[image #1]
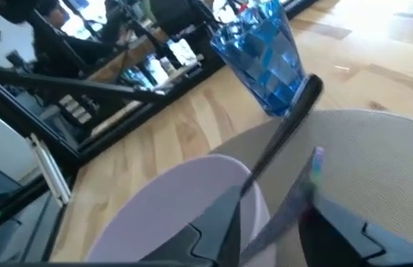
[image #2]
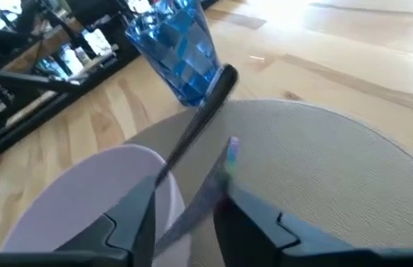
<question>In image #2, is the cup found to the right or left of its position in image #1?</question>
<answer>left</answer>
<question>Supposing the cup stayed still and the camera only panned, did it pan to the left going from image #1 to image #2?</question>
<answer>no</answer>
